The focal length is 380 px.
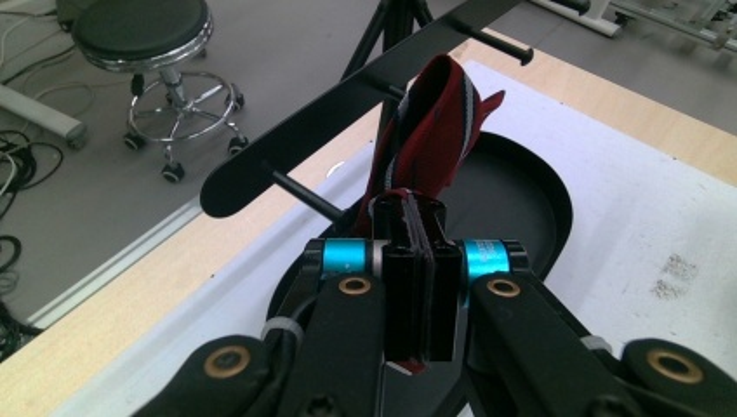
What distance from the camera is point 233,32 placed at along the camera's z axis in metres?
1.65

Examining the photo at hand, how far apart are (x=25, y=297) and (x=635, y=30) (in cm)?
246.7

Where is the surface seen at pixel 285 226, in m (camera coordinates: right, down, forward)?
(-0.074, 0.016, 0.338)

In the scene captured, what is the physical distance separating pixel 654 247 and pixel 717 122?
1.50 metres

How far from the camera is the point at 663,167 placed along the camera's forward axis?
38.8cm

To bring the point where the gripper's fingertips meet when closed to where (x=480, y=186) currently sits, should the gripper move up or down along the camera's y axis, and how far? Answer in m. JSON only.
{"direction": "up", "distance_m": 0.029}

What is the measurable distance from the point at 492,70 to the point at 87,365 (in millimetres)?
509

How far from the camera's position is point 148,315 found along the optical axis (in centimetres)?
30.9

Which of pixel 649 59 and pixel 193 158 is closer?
pixel 193 158

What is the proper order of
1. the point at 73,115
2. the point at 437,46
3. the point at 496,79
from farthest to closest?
1. the point at 73,115
2. the point at 496,79
3. the point at 437,46

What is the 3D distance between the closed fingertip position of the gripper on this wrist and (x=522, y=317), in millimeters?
53

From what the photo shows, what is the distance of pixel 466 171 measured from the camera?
37.7 centimetres

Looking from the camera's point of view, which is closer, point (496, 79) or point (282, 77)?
point (496, 79)

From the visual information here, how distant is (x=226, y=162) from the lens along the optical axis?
0.12 meters

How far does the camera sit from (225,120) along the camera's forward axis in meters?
1.20

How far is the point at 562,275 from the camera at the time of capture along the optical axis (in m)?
0.32

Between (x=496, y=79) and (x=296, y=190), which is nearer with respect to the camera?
(x=296, y=190)

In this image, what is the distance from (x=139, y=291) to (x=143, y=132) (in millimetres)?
1144

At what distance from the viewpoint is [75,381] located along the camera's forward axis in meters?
0.28

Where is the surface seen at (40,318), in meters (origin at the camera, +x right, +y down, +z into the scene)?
(-0.830, 0.279, 0.948)

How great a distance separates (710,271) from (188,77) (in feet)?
4.97

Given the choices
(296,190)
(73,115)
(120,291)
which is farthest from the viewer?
(73,115)

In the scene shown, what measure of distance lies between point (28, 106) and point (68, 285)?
70.5cm

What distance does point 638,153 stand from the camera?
0.40 metres

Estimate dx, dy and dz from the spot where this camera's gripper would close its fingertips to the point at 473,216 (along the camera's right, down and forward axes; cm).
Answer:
(8.7, 0.0, 23.5)

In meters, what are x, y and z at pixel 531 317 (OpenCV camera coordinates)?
(0.028, 0.019, 0.064)

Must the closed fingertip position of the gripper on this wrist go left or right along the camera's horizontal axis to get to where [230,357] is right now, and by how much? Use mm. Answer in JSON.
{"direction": "left", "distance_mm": 31}
